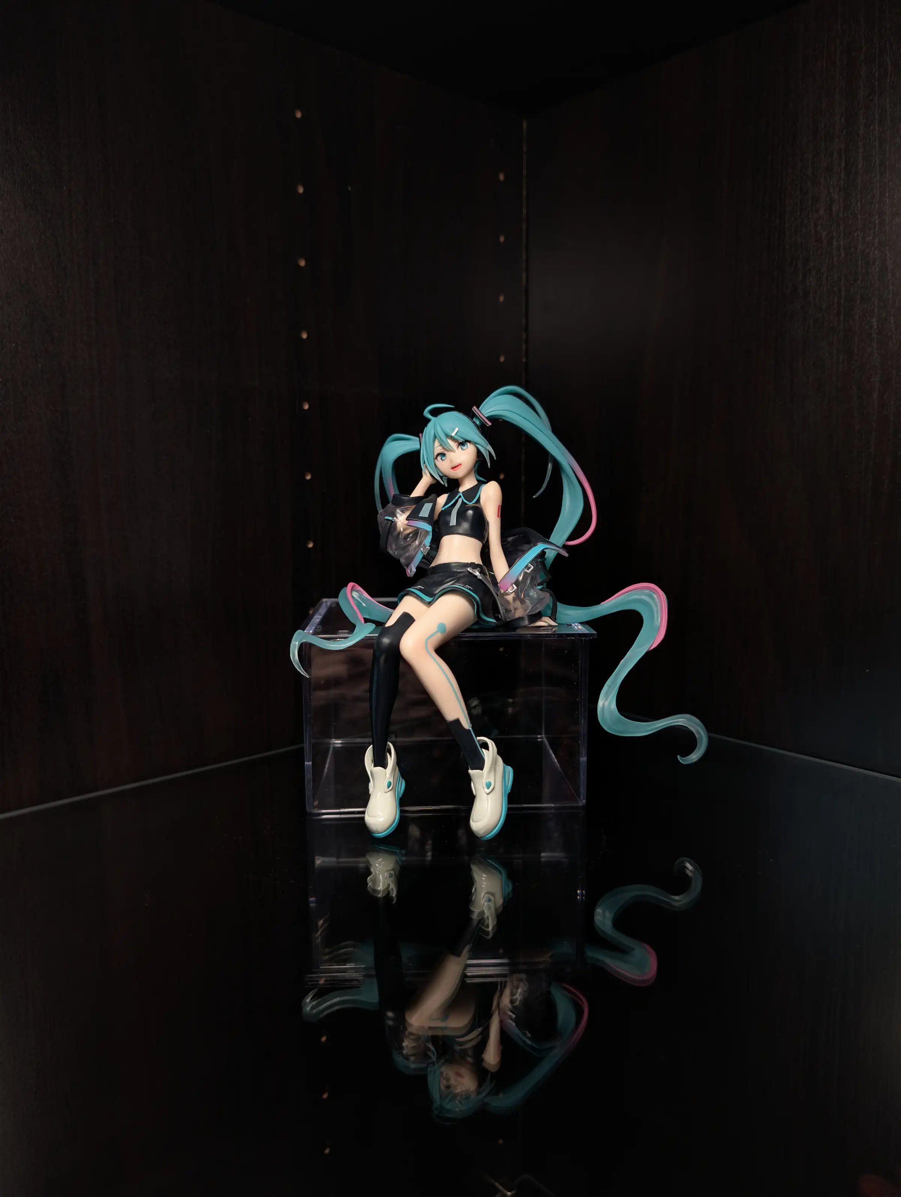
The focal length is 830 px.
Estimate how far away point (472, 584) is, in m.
0.265
